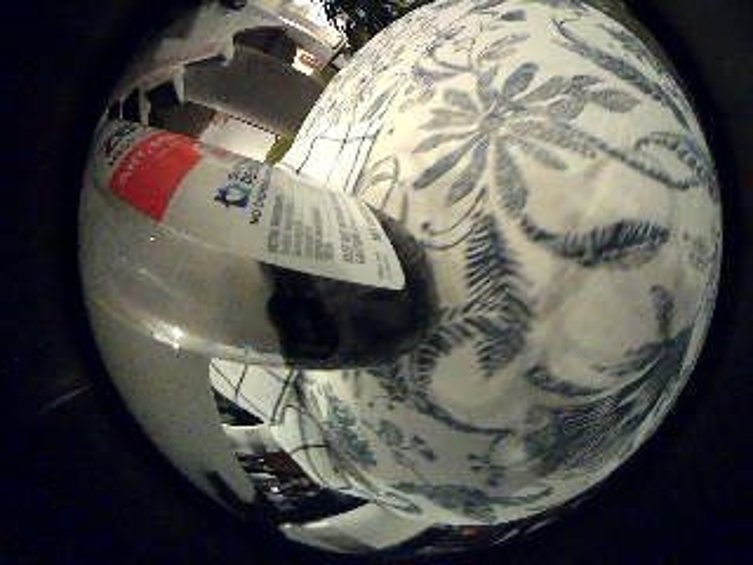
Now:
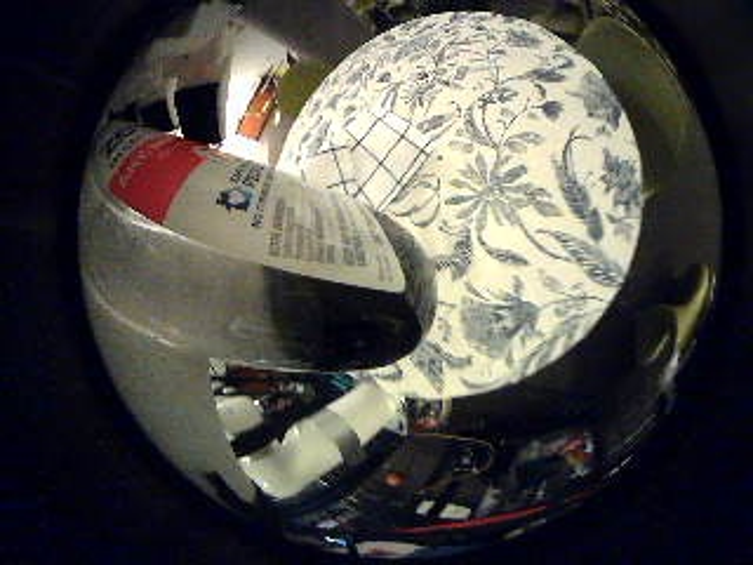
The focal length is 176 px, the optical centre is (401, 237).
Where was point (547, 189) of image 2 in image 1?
[587, 74]
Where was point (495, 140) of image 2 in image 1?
[462, 65]
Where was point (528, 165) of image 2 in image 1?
[534, 60]
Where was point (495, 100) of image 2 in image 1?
[442, 42]
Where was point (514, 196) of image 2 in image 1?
[547, 104]
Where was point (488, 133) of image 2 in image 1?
[448, 65]
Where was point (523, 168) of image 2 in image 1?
[529, 65]
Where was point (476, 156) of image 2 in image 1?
[443, 94]
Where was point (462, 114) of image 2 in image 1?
[408, 74]
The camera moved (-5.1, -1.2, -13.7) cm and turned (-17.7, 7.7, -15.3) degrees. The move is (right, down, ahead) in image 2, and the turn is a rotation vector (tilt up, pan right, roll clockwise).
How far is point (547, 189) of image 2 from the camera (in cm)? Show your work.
Same point in image 1: (587, 74)
Lens distortion: too large to triangulate
Estimated depth: about 16.1 cm
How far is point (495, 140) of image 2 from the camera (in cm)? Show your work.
Same point in image 1: (462, 65)
Lens distortion: too large to triangulate
Estimated depth: about 19.6 cm
